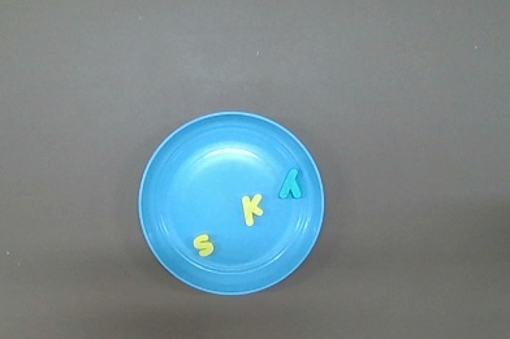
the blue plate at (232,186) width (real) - 19.6 centimetres.
